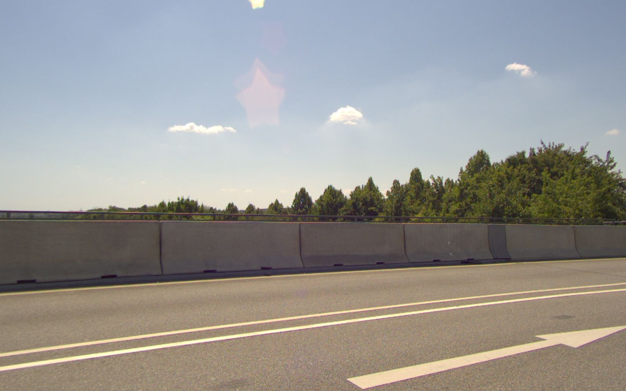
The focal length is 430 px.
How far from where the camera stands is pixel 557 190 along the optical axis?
82.9 ft

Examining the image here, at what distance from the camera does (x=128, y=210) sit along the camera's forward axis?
11.5m

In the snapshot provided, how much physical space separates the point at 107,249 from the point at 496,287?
26.0 feet

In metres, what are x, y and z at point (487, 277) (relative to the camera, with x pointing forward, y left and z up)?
(10.03, -4.04, -1.84)

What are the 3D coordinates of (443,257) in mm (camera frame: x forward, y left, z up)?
(13182, -4005, -1850)

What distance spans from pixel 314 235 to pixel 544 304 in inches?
219

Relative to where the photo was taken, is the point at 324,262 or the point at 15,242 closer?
the point at 15,242

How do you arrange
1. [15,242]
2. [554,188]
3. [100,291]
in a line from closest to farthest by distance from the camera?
[100,291] → [15,242] → [554,188]

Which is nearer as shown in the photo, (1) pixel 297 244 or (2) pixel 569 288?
(2) pixel 569 288

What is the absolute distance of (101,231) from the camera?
847 centimetres

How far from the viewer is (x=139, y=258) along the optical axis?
8781 millimetres

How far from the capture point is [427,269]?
37.0ft

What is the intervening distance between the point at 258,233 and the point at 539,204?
66.5 ft

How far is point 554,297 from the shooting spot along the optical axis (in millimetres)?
7866

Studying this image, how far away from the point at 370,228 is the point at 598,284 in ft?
17.7

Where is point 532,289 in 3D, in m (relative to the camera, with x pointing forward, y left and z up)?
(8.44, -4.27, -1.77)

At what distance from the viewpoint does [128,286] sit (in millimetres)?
7625

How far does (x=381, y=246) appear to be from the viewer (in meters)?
12.3

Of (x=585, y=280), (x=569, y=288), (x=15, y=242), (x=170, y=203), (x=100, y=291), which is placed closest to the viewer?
(x=100, y=291)

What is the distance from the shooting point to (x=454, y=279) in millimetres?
9475

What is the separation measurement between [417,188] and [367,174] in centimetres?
1472

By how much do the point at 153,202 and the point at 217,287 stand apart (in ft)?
163

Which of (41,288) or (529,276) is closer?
(41,288)
